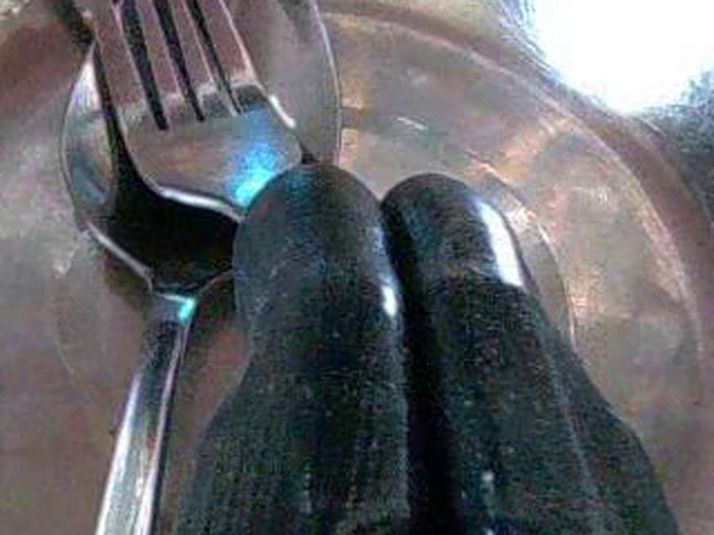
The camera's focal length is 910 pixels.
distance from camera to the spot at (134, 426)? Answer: Looks like 120 millimeters.
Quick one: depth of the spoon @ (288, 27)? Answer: Close to 137 millimeters.
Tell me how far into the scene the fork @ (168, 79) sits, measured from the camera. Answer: It's roughly 123 millimeters from the lens.
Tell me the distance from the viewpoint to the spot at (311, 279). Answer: The camera is 75 millimeters from the spot at (311, 279).
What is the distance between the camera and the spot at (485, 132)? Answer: Roughly 155 millimeters from the viewpoint.
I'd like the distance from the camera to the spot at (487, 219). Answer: It's 91 millimeters away.
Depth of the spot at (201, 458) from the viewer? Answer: 64 millimeters, roughly.
